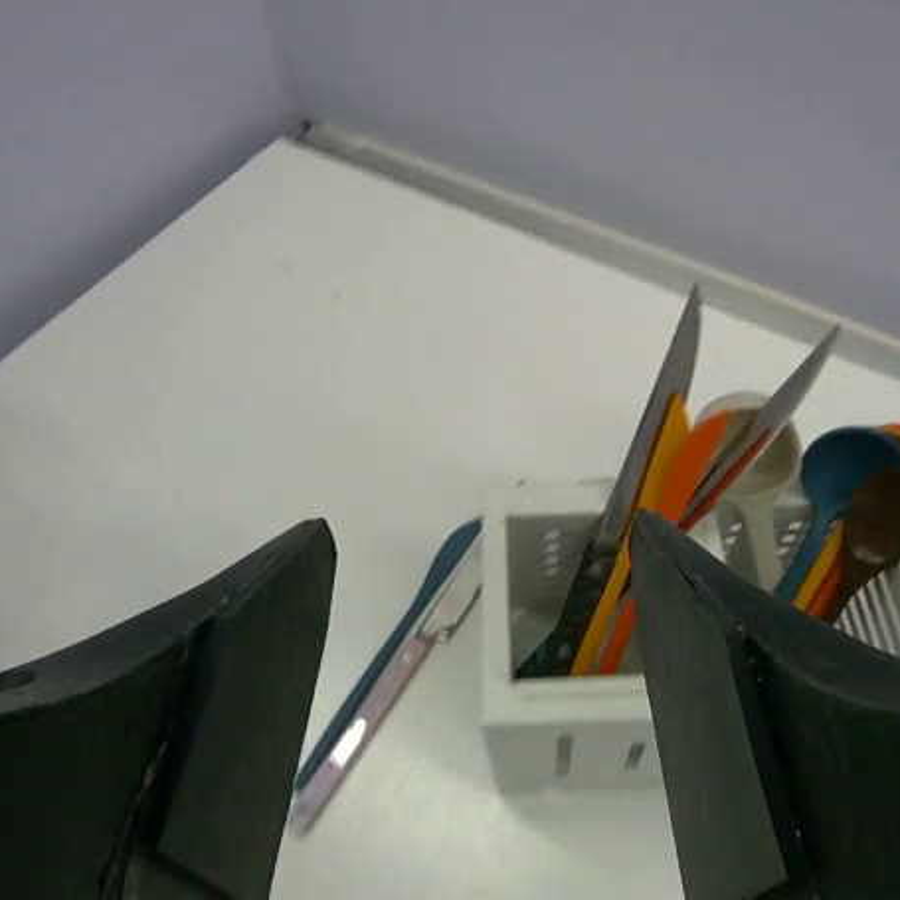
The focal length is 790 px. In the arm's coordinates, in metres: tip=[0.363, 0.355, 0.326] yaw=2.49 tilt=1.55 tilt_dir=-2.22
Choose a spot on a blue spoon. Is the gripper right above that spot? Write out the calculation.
Blue spoon: at (845, 455)
Spot straight below the gripper: (527, 848)
Error right in the image ≈ 0.137 m
Error up in the image ≈ 0.112 m
Image right, in the arm's axes = (cos(yaw), sin(yaw)) = (cos(2.49), sin(2.49)) = (-0.795, 0.606)
Image up, in the arm's axes = (-sin(yaw), cos(yaw)) = (-0.606, -0.795)
Move = error right × image right + error up × image up = 0.137 × (-0.795, 0.606) + 0.112 × (-0.606, -0.795) = (-0.177, -0.006) m
Target = tip + move = (0.363, 0.355) + (-0.177, -0.006) = (0.186, 0.349) m
Length of the move = √((-0.177)² + (-0.006)²) = 0.177 m
Lined up (within 0.02 m)? 0.177 ≥ 0.02, so no
